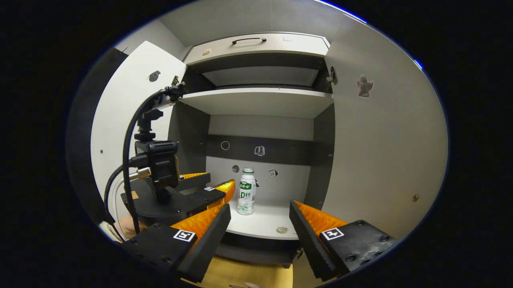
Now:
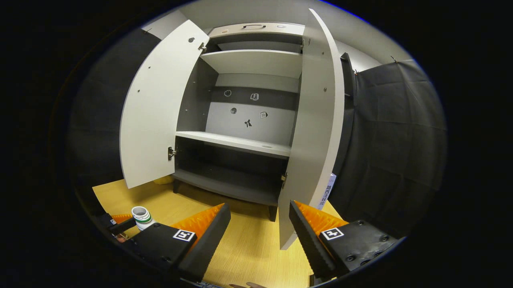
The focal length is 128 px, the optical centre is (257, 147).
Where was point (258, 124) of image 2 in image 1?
[267, 185]
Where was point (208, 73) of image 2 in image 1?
[195, 119]
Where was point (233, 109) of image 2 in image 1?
[235, 167]
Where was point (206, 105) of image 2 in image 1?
[201, 160]
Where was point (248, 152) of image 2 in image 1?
hidden
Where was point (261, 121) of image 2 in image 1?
[270, 181]
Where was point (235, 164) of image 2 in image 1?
hidden
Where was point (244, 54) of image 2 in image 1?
[240, 96]
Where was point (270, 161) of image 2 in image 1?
hidden
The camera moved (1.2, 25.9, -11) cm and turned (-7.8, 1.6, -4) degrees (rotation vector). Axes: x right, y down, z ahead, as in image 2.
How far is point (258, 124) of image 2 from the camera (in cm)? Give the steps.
In image 1: (267, 185)
Lens distortion: too large to triangulate
Depth by eye ≈ 68.5 cm
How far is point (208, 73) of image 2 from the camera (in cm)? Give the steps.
In image 1: (195, 119)
Lens distortion: too large to triangulate
Depth by eye ≈ 56.7 cm
